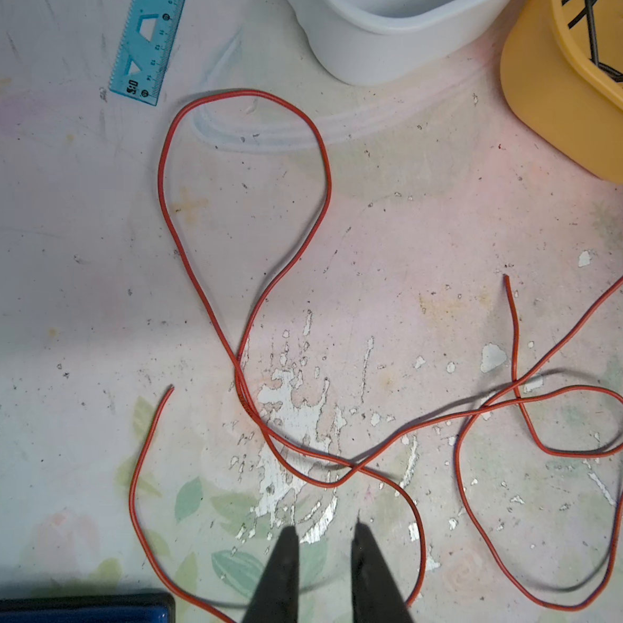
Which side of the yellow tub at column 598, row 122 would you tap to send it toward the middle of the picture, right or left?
Right.
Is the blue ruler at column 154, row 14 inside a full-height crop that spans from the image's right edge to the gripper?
No.
